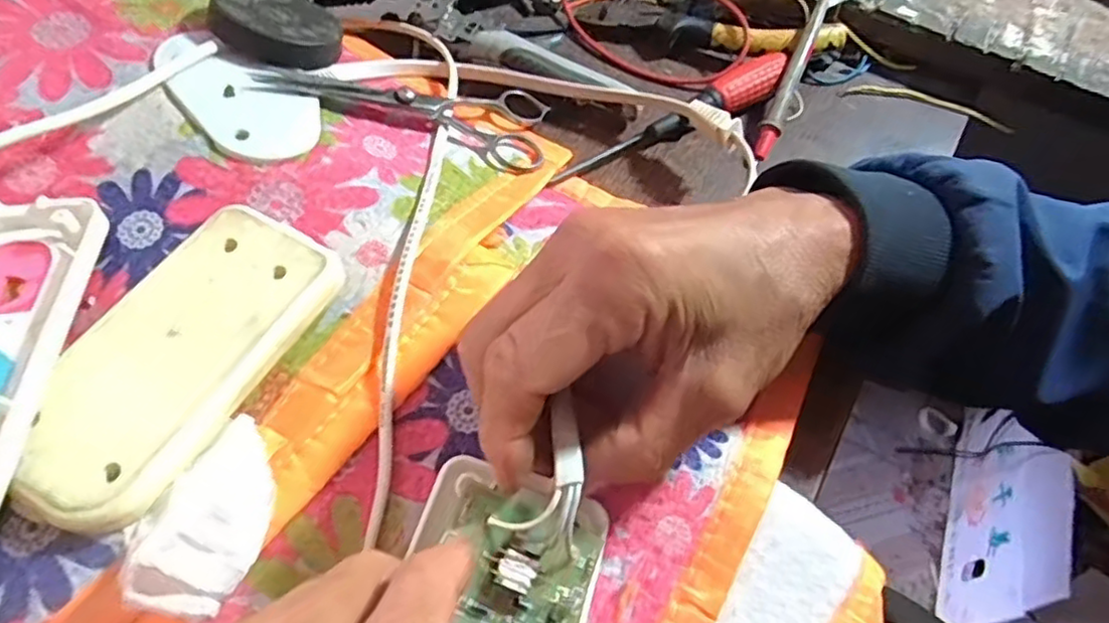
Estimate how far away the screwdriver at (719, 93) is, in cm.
36.2
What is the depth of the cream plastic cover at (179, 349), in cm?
22.7
